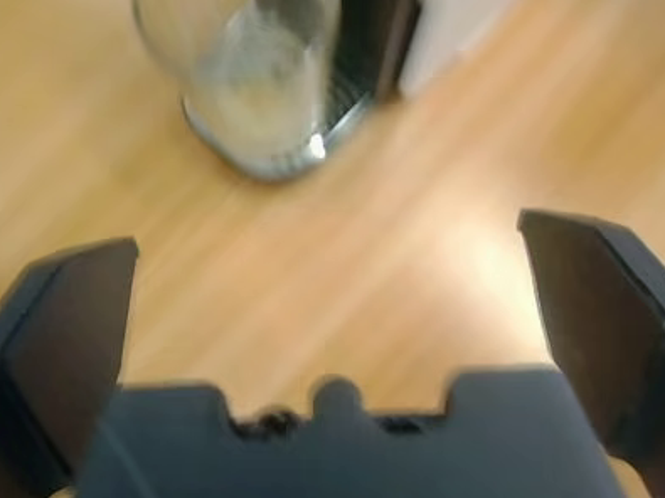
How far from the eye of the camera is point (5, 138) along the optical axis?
0.28 meters

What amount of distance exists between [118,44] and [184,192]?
0.09 meters

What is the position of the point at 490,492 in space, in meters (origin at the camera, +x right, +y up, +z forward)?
(0.015, -0.023, 0.047)

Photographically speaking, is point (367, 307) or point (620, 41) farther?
point (620, 41)

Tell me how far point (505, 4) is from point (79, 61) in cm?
24.0

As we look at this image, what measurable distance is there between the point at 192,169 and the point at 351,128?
0.09 m

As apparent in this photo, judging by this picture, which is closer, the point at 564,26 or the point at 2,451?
the point at 2,451

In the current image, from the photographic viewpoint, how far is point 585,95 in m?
0.29

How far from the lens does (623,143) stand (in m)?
0.28

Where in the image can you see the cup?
(239,29)

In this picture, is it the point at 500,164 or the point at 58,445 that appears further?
the point at 500,164

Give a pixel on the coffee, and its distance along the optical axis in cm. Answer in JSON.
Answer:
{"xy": [250, 88], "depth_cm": 17.8}

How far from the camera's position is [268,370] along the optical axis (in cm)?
26.1

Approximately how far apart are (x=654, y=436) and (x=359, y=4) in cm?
18.4

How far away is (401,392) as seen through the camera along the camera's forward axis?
0.854ft

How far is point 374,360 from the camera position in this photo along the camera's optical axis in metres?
0.26

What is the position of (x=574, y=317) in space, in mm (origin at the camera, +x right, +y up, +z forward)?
(50, -14, 102)

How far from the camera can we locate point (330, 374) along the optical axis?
0.857 feet

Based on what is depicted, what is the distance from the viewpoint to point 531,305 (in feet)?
0.89
